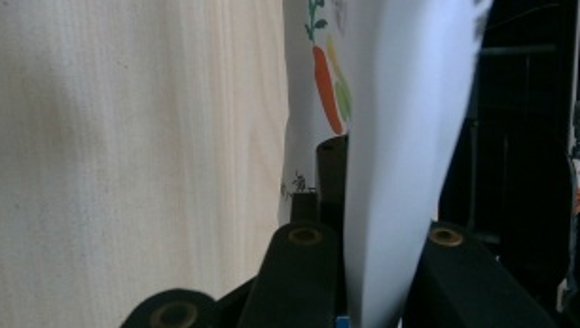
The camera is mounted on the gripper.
* **point (400, 167) vs point (188, 42) nearer:** Point (400, 167)
* **estimated depth of point (215, 192):** 232 mm
* **est. distance point (133, 46) to point (400, 167):** 164 mm
